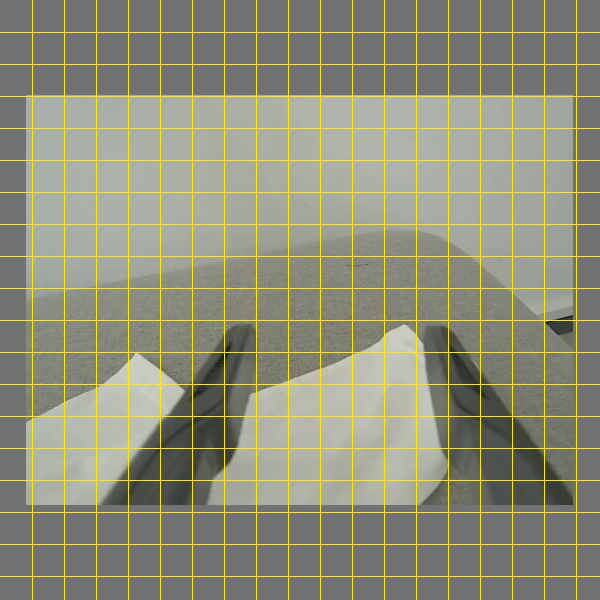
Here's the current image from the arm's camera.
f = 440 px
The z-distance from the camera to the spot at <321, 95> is 47.8 centimeters.
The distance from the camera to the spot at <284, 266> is 41.8 centimeters.
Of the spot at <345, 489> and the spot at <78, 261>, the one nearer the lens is the spot at <345, 489>.
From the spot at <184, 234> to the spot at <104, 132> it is 14.1 centimeters.
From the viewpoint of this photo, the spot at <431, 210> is 58.6 centimeters away.
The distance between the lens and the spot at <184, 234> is 55.1 centimeters.
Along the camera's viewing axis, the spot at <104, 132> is 46.9 centimeters out.
